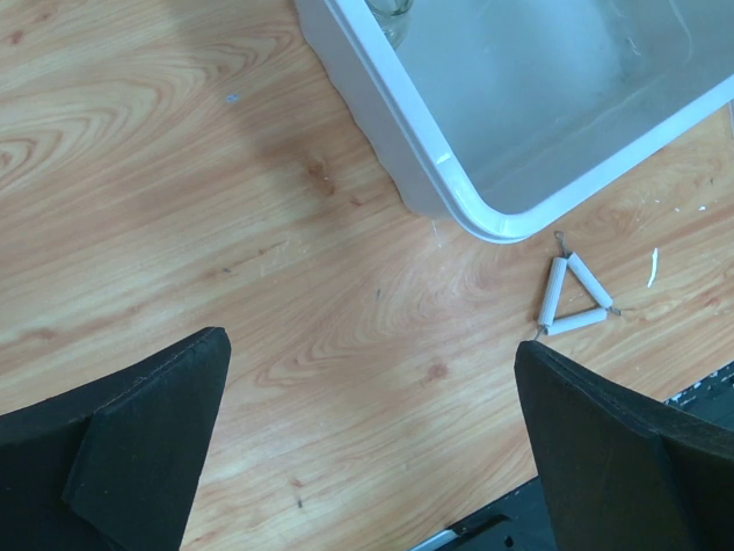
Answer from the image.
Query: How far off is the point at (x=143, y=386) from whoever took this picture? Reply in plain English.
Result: Estimated at 0.098 m.
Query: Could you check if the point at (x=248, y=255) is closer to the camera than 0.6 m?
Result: Yes.
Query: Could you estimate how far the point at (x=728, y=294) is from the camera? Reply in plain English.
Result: Approximately 0.435 m.
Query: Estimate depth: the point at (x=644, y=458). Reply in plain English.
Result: Approximately 0.076 m.
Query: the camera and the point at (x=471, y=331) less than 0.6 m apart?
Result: Yes.
